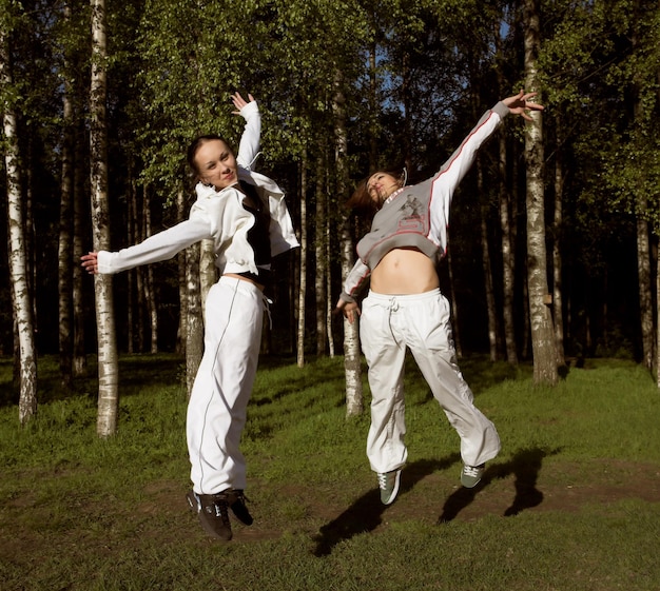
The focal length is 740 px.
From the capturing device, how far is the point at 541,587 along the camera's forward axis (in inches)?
227

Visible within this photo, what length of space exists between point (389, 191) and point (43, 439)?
8.33 meters

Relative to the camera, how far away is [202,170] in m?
4.92

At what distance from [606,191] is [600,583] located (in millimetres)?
18593

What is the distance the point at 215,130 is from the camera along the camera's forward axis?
11.3 meters

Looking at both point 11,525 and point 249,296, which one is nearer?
point 249,296

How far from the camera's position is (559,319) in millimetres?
22891

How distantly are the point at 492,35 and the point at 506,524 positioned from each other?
18191 mm

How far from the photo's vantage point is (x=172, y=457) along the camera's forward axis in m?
10.7

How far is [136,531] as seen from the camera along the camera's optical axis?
300 inches

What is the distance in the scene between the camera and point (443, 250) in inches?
211

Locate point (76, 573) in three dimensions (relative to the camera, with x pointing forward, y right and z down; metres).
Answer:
(6.38, -2.17, 2.39)

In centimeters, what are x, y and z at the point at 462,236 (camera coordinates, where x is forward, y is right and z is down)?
(3291, 585, -261)

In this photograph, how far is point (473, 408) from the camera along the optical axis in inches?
216

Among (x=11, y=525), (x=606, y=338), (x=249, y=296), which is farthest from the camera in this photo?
(x=606, y=338)

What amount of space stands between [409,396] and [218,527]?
10.9m

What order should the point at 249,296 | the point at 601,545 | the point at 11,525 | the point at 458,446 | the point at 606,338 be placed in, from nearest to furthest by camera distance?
the point at 249,296 → the point at 601,545 → the point at 11,525 → the point at 458,446 → the point at 606,338

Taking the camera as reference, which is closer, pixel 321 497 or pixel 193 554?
pixel 193 554

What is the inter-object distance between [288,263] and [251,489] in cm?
2854

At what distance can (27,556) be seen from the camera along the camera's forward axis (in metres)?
6.95

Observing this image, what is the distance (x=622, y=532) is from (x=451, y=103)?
1974 cm

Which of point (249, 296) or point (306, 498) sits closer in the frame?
point (249, 296)

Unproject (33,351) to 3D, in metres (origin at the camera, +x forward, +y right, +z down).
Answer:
(12.53, -5.00, 0.94)
